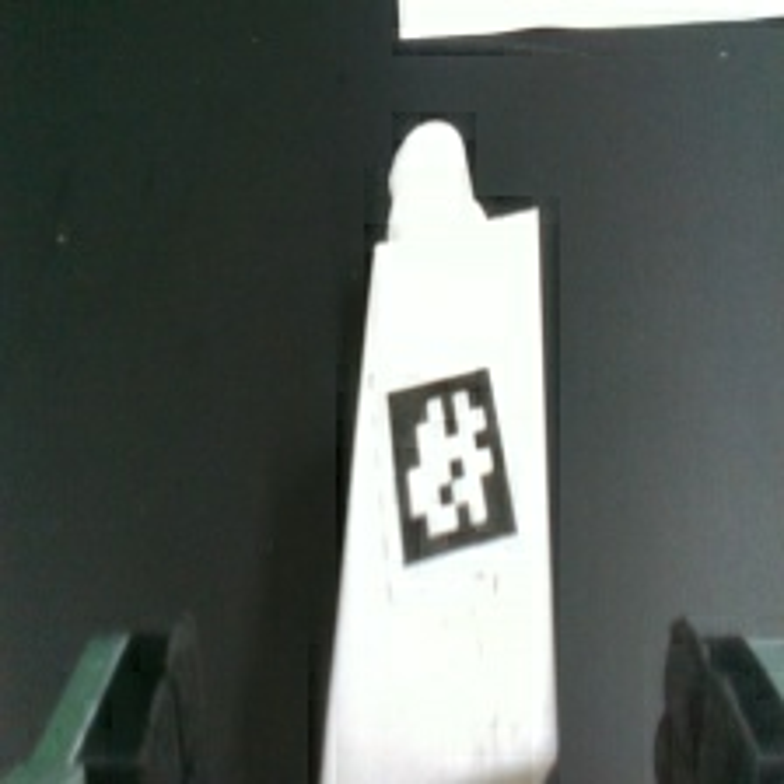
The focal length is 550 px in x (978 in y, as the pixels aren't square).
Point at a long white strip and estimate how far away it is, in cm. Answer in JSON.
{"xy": [446, 666], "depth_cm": 9.2}
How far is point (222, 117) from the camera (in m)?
0.18
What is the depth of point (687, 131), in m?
0.18
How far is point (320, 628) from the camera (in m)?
0.13
